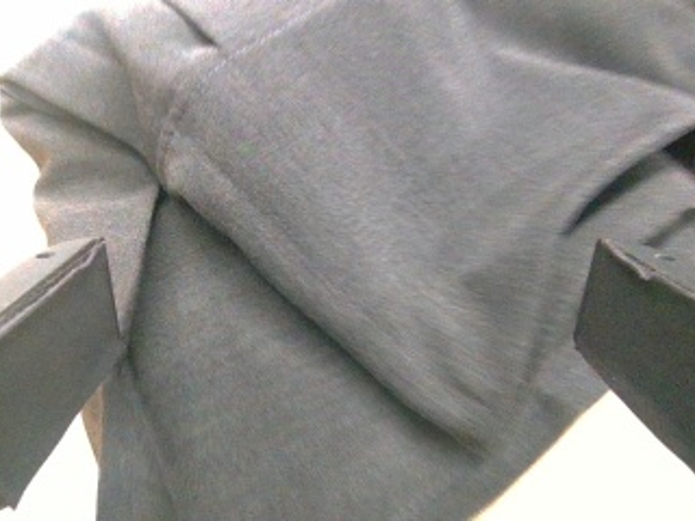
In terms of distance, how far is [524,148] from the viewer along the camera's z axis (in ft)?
0.58

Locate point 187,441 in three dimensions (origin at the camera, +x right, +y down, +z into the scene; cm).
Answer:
(-4.0, 4.5, 11.4)

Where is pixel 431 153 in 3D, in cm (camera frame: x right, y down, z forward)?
(2.9, -3.8, 17.0)

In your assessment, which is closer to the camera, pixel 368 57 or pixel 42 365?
pixel 42 365

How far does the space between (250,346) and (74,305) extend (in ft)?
0.18

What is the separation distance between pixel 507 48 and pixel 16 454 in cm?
20.2

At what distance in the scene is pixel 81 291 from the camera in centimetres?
7.8

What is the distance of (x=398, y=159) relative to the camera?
165 millimetres

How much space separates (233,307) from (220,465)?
0.04 metres

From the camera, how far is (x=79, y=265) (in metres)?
0.08

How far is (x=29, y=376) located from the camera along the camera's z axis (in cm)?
6.5

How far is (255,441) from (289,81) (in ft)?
0.35

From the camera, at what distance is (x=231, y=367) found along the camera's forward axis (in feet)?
0.40

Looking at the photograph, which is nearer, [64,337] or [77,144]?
[64,337]

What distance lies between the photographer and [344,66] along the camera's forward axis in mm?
163

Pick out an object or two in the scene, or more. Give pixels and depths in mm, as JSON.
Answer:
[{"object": "garment", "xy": [346, 163], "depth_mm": 151}]

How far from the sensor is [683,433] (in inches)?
2.85

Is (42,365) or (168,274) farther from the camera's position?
(168,274)
